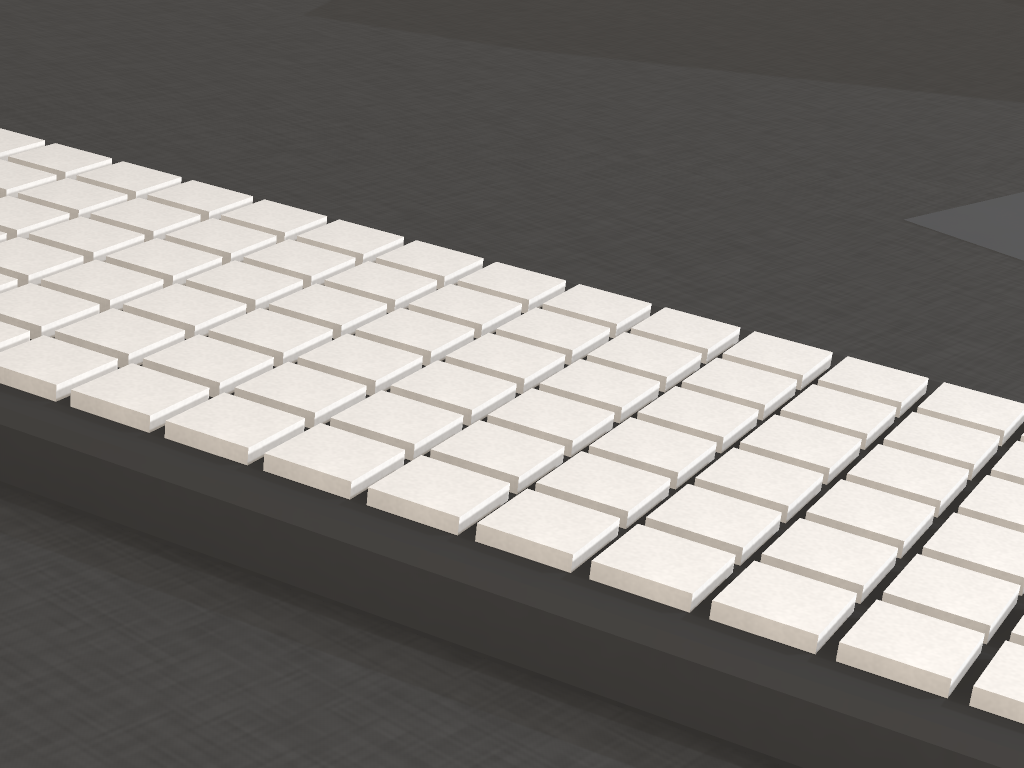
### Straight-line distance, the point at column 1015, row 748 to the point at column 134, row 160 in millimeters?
A string stretched from the point at column 1015, row 748 to the point at column 134, row 160 would measure 318 mm.

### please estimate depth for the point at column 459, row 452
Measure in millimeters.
Seen from the camera, the point at column 459, row 452 lies at a depth of 332 mm.

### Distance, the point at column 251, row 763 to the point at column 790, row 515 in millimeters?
The point at column 790, row 515 lies at a distance from the point at column 251, row 763 of about 100 mm.

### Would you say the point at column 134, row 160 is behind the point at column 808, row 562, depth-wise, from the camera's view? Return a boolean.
true

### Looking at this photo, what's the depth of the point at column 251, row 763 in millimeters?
The distance from the camera to the point at column 251, row 763 comes out to 272 mm.

